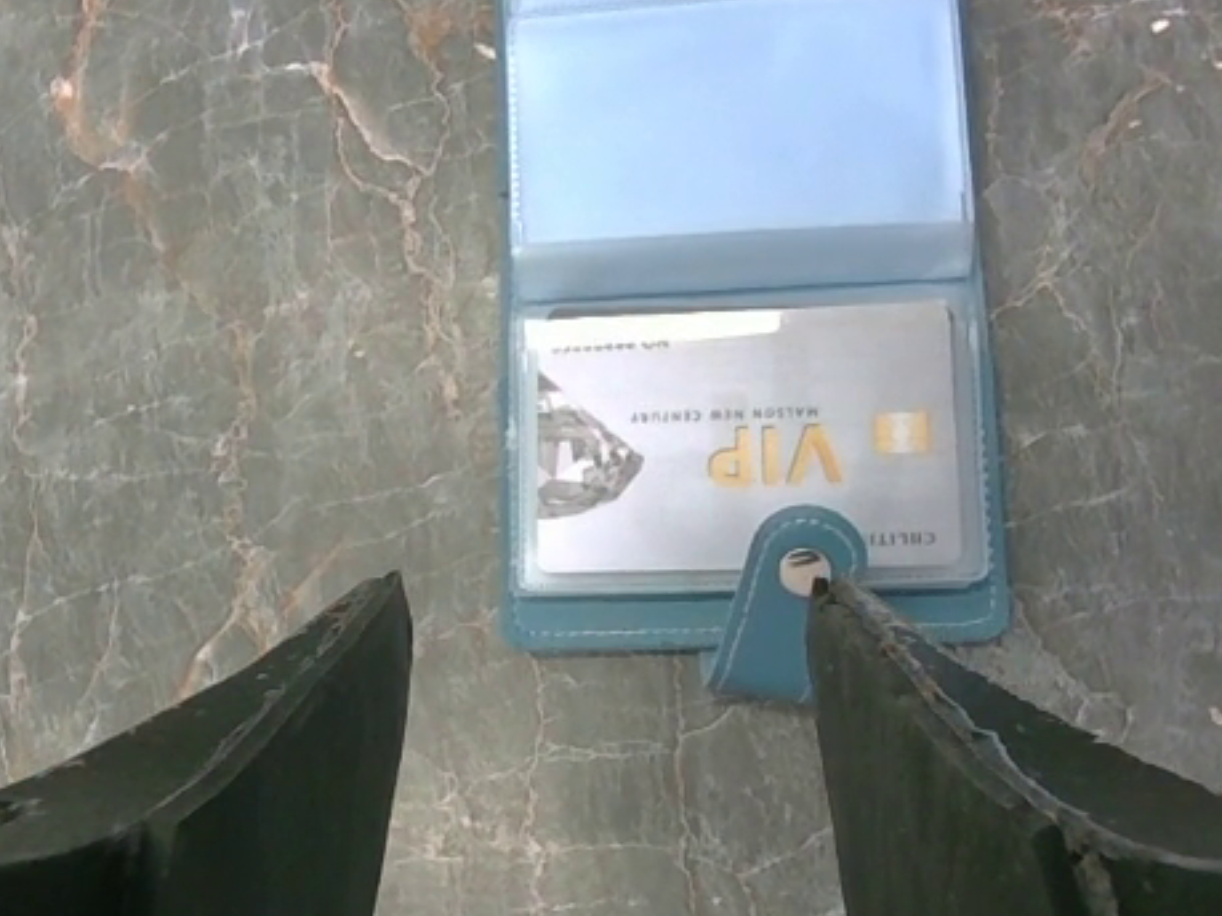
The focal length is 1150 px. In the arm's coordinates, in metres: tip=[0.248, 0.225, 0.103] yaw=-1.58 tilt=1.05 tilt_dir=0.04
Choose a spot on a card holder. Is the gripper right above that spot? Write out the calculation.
Card holder: pixel (728, 65)
Spot straight below the gripper: (648, 618)
Gap right in the picture ≈ 0.018 m
Gap up in the picture ≈ 0.115 m
Picture right, in the arm's axes = (cos(yaw), sin(yaw)) = (cos(-1.58), sin(-1.58)) = (-0.009, -1.000)
Picture up, in the arm's axes = (-sin(yaw), cos(yaw)) = (1.000, -0.009)
Move = gap right × picture right + gap up × picture up = 0.018 × (-0.009, -1.000) + 0.115 × (1.000, -0.009) = (0.115, -0.019) m
Target = tip + move = (0.248, 0.225) + (0.115, -0.019) = (0.363, 0.206) m
Distance to move = √(0.115² + (-0.019)²) = 0.117 m
Lined up (within 0.02 m)? 0.117 ≥ 0.02, so no
